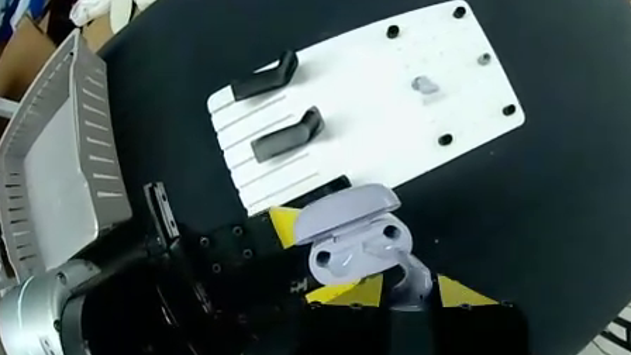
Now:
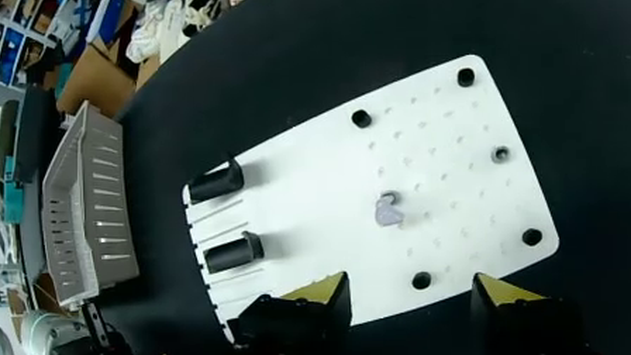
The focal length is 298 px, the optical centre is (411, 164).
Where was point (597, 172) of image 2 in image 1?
[541, 77]
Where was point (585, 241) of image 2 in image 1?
[539, 119]
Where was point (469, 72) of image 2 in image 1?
[462, 9]
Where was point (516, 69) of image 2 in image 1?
[486, 11]
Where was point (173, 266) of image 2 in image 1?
[182, 187]
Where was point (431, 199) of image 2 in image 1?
[445, 84]
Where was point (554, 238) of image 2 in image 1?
[521, 113]
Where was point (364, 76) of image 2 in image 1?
[380, 7]
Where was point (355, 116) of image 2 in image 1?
[389, 29]
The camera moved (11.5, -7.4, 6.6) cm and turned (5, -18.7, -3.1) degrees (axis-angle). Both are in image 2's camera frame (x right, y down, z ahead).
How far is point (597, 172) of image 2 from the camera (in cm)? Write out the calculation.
Match in image 1: (541, 77)
Lens distortion: too large to triangulate
Depth: about 19.7 cm
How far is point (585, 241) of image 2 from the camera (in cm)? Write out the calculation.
Match in image 1: (539, 119)
Lens distortion: too large to triangulate
Depth: about 19.1 cm
